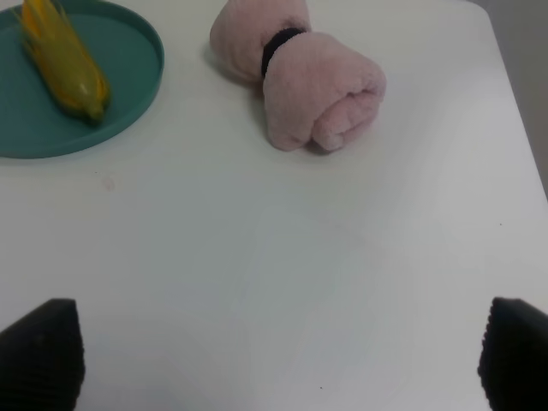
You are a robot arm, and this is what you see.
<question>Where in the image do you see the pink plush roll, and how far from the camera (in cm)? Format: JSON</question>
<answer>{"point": [300, 73], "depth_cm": 43}</answer>
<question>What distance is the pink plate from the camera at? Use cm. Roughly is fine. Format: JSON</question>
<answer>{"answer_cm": null}</answer>
